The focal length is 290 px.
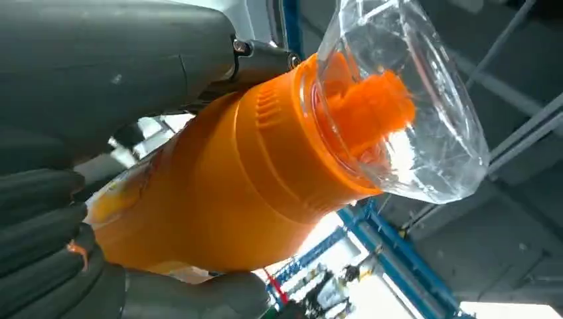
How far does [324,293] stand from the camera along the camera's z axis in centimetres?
314.2

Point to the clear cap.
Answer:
(405,106)
